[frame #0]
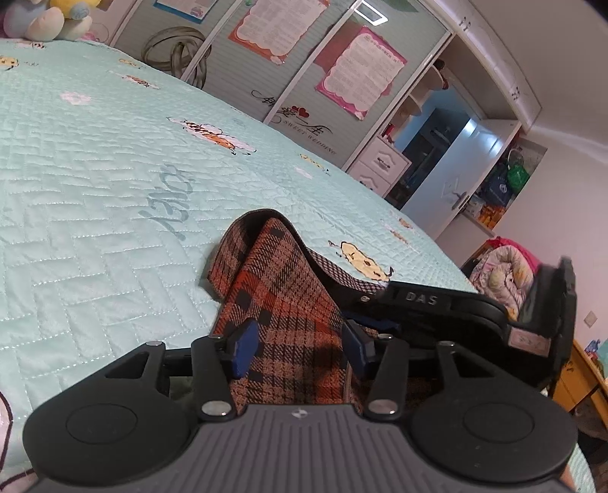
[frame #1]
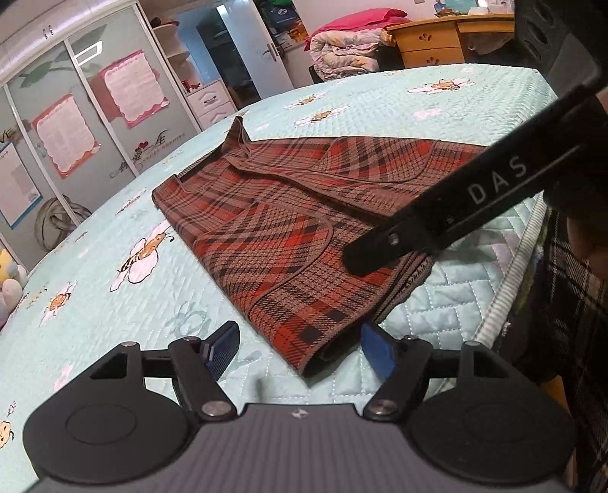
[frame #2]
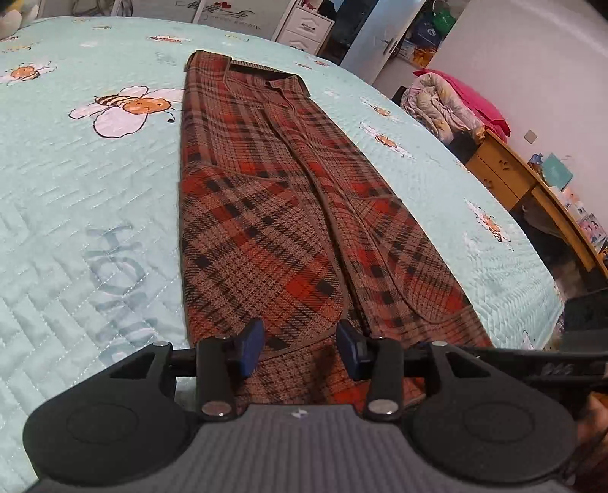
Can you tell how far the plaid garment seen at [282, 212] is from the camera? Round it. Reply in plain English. Approximately 9 inches.
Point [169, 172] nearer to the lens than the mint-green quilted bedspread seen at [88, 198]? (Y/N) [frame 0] N
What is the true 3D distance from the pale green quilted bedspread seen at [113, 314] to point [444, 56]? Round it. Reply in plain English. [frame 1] I'd say 70 inches.
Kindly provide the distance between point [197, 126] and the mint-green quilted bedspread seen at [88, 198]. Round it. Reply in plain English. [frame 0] I'd say 14 inches.
